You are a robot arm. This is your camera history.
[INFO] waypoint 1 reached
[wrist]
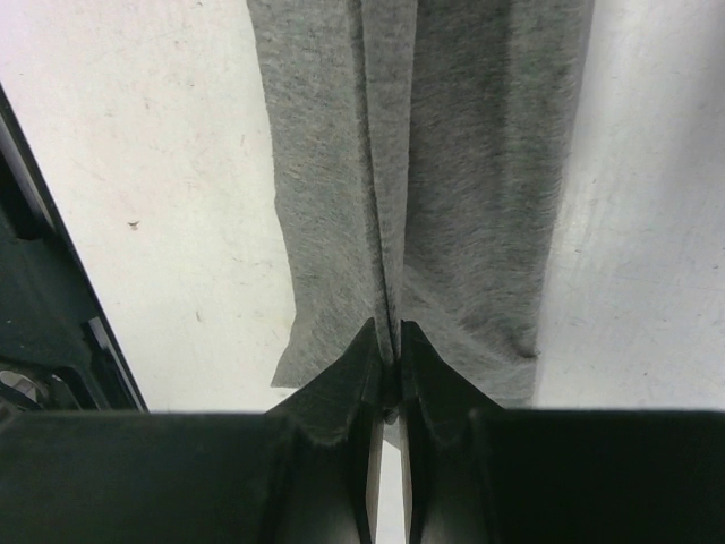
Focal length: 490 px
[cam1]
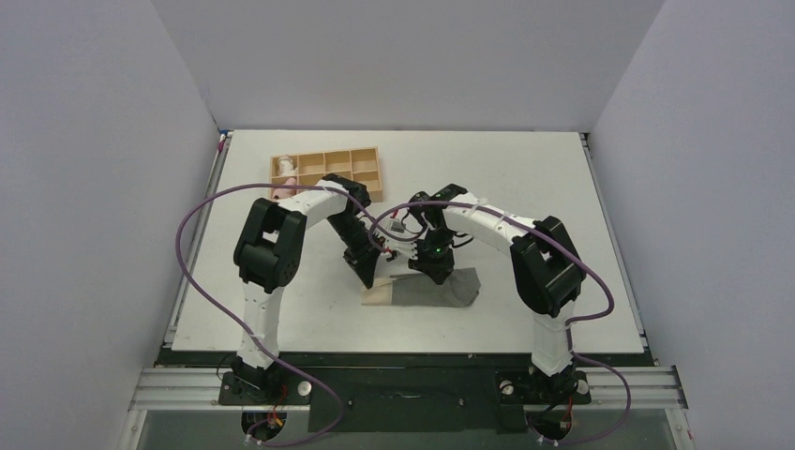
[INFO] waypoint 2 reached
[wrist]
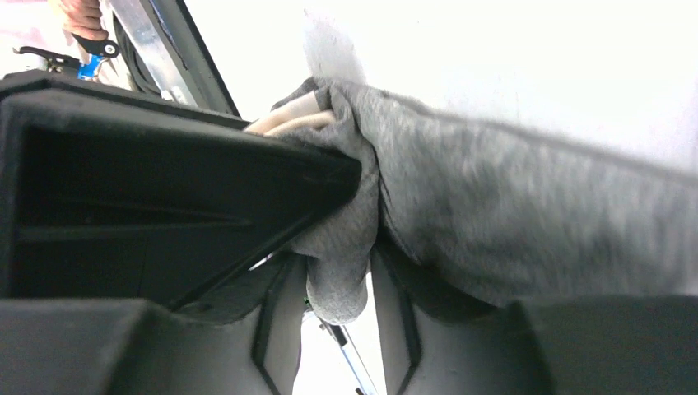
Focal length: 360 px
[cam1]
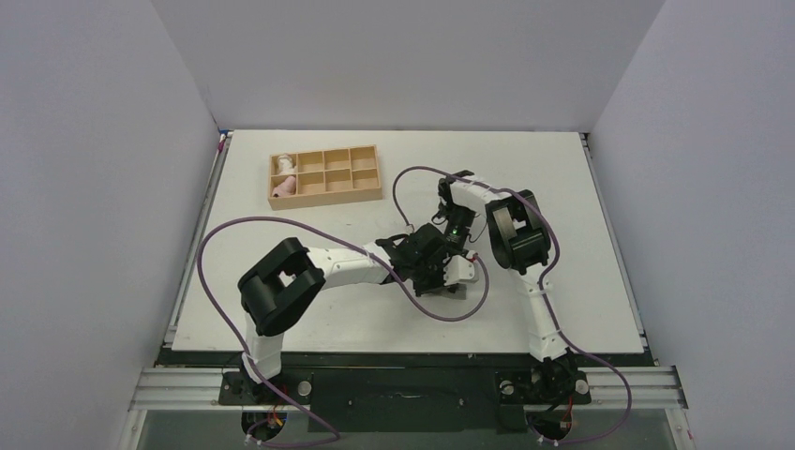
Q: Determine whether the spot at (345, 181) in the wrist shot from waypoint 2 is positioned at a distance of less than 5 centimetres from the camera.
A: no
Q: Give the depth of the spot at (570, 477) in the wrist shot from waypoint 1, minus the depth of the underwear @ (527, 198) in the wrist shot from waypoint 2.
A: -3.9 centimetres
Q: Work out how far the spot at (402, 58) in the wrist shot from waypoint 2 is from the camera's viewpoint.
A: about 7.9 centimetres
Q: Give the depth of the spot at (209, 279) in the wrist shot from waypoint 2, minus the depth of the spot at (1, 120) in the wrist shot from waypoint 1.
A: -10.9 centimetres
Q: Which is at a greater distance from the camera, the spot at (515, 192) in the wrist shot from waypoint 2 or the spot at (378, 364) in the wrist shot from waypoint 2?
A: the spot at (378, 364) in the wrist shot from waypoint 2
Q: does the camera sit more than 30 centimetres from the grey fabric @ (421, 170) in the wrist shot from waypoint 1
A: no
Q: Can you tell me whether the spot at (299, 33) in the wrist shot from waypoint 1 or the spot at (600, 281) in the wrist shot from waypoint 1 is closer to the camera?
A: the spot at (299, 33) in the wrist shot from waypoint 1
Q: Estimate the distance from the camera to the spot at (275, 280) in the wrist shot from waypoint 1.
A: about 20.4 centimetres
